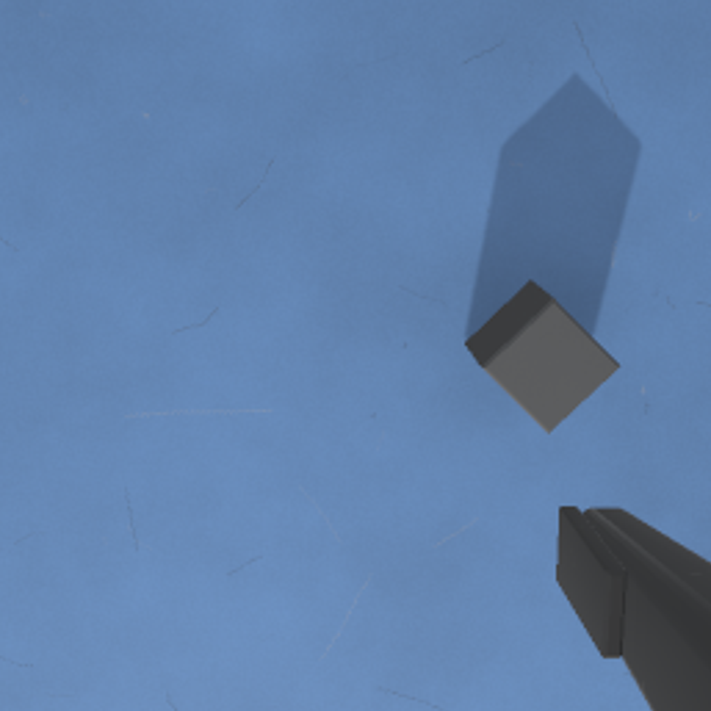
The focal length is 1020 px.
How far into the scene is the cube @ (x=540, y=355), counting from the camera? 7.9 in
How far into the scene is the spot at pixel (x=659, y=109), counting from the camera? 8.2 in
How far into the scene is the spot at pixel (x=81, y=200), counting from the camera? 8.0 in
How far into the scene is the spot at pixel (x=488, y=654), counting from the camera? 9.4 in
